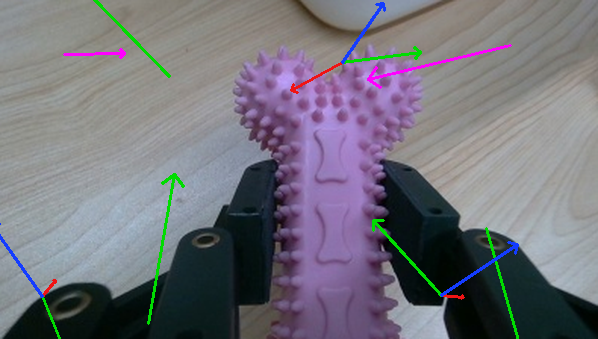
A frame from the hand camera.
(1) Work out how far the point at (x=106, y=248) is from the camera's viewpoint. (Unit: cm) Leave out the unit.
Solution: 13.3
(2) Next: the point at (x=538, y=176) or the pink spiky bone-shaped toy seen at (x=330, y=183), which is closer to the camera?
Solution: pink spiky bone-shaped toy seen at (x=330, y=183)
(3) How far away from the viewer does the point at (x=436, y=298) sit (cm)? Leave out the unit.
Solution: 7.4
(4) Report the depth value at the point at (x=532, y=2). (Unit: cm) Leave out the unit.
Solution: 21.8
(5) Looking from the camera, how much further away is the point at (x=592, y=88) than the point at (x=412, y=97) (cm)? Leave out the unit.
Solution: 10.6
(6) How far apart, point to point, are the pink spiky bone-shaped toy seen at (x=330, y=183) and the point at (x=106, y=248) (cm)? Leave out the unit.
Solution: 10.6
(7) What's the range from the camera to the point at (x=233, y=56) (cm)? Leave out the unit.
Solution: 17.6
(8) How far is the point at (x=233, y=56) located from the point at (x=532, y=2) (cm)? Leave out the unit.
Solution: 20.1
